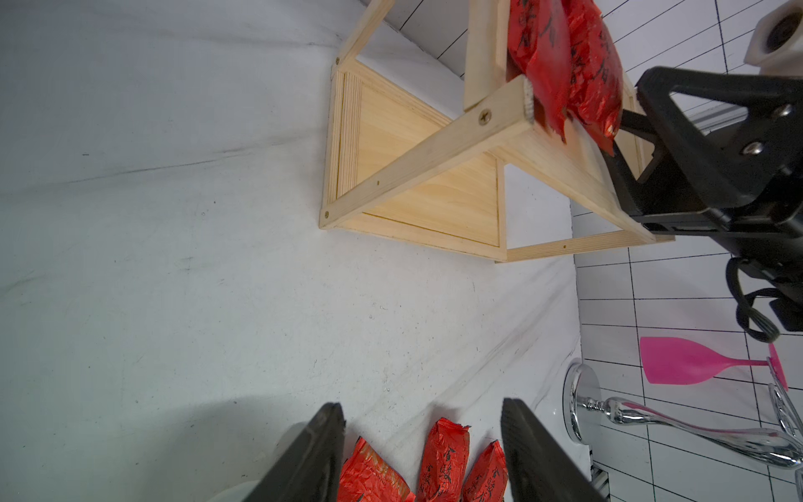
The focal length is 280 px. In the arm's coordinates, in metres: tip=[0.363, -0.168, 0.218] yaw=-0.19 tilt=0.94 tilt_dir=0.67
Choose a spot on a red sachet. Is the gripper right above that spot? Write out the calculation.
Red sachet: at (444, 461)
Spot straight below the gripper: (262, 351)
Offset right in the picture ≈ 0.190 m
Offset up in the picture ≈ -0.123 m
Picture right, in the arm's axes = (cos(yaw), sin(yaw)) = (cos(-0.19), sin(-0.19)) = (0.982, -0.189)
Picture up, in the arm's axes = (-sin(yaw), cos(yaw)) = (0.189, 0.982)
Move = offset right · picture right + offset up · picture up = 0.190 · (0.982, -0.189) + (-0.123) · (0.189, 0.982) = (0.163, -0.157) m
Target = tip + move = (0.363, -0.168) + (0.163, -0.157) = (0.526, -0.325) m
Length of the move = √(0.163² + (-0.157)²) = 0.226 m
Lined up (within 0.02 m)? 0.226 ≥ 0.02, so no
